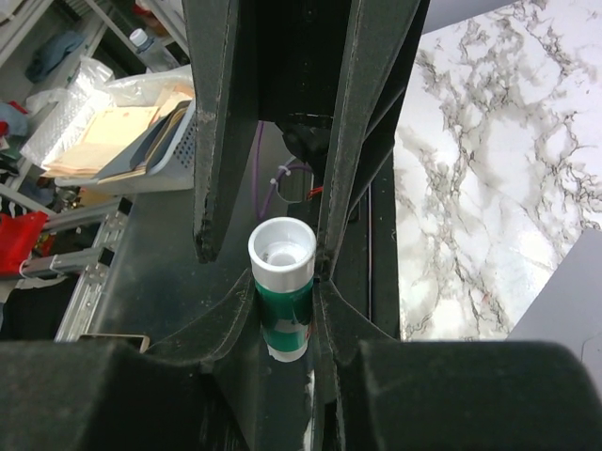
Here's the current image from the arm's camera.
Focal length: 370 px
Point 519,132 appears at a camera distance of 45.8 centimetres.
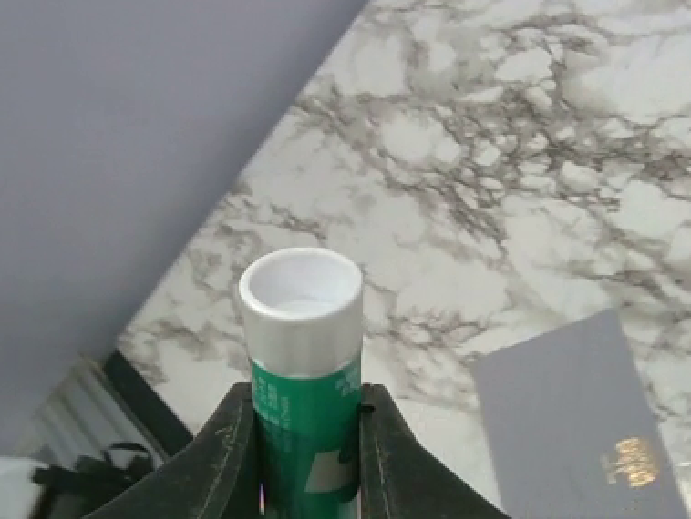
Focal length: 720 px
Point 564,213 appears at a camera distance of 56.1 centimetres.
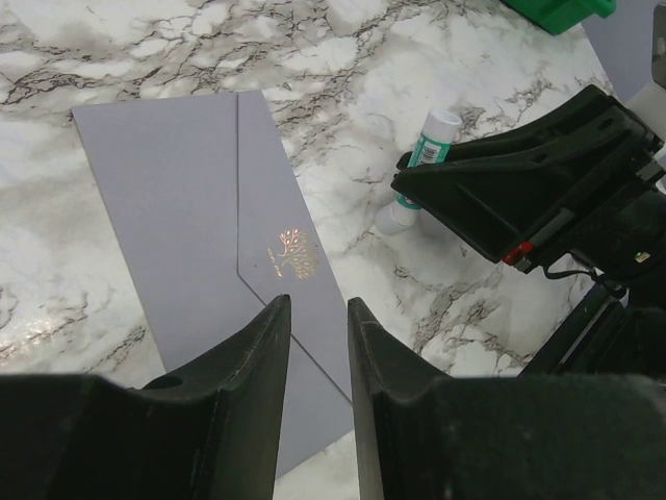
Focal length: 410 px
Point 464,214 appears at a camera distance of 24.6 centimetres.
